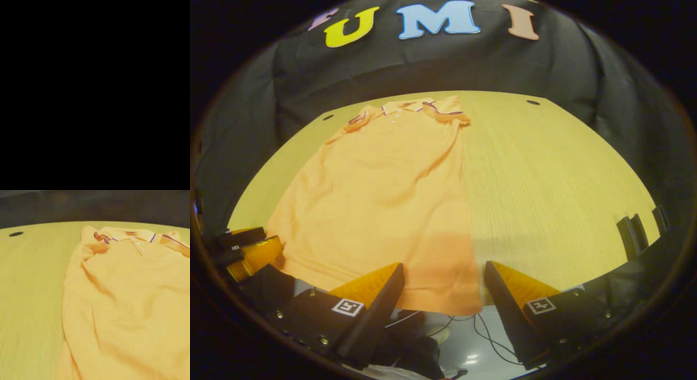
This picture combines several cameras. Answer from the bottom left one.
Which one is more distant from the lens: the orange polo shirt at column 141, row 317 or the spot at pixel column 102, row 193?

the spot at pixel column 102, row 193

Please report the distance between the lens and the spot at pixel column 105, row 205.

78.7 cm

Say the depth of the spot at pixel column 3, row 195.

71.4 cm

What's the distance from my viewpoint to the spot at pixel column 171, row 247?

47.3 cm

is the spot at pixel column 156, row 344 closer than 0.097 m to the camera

no

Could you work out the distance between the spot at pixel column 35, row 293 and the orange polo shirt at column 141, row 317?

17.3 cm

